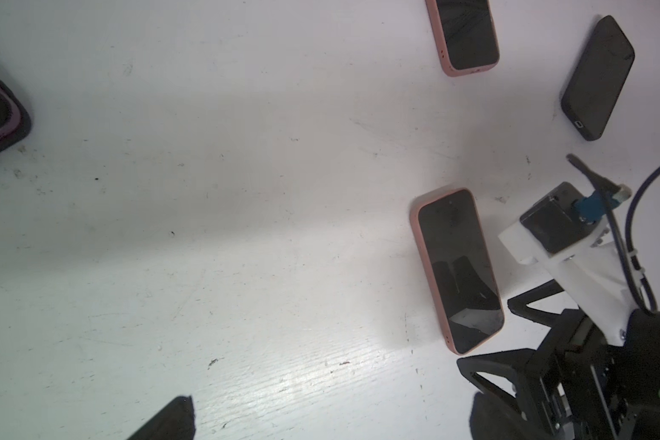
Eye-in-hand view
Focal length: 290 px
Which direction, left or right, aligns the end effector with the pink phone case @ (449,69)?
Right.

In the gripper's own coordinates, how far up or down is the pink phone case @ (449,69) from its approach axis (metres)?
0.108 m up.

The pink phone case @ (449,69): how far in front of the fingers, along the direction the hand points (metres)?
0.275 m.

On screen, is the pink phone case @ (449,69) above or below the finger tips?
Above.

